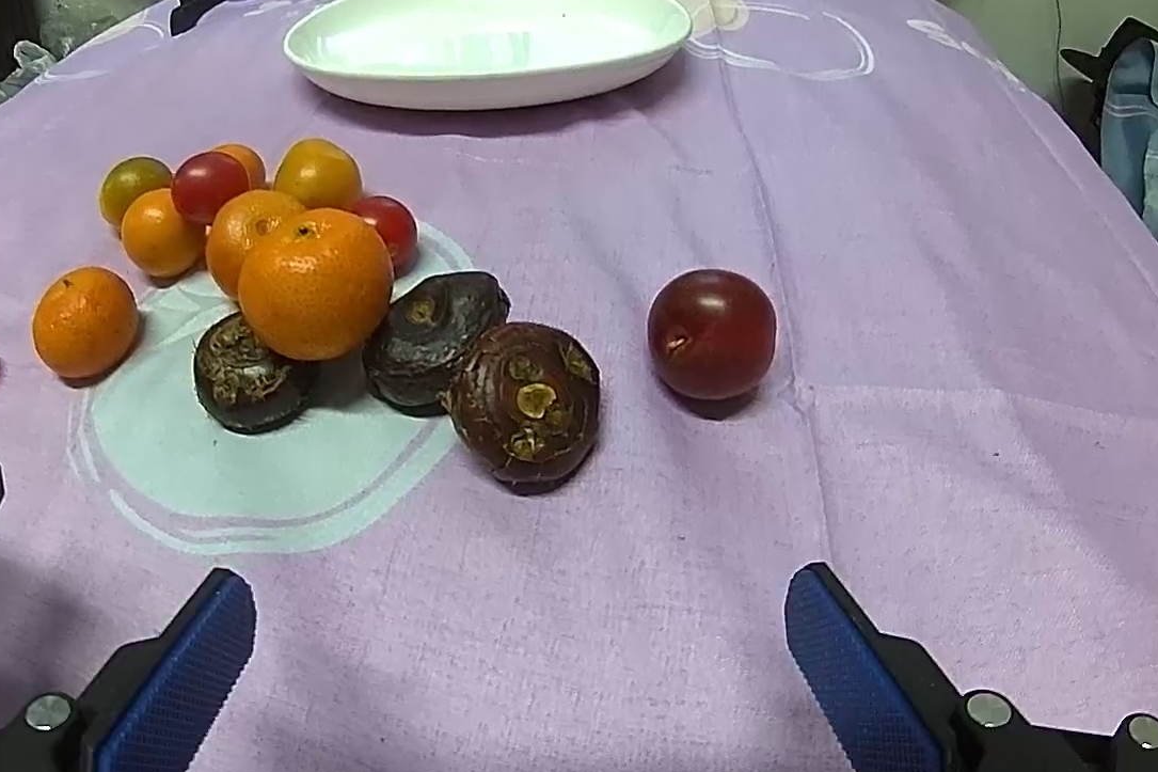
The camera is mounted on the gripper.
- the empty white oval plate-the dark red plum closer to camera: dark red plum
